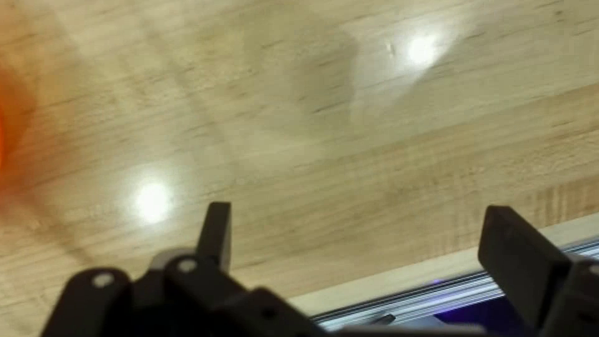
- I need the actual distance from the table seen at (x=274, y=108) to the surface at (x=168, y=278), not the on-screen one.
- 11.4 centimetres
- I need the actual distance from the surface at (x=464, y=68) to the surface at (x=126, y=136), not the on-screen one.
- 15.4 centimetres
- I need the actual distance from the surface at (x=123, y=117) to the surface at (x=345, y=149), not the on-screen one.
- 10.3 centimetres
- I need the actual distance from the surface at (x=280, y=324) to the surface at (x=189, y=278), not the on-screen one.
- 3.1 centimetres
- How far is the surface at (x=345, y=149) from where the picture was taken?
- 22.0 centimetres
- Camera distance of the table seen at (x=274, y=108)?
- 20.5 centimetres
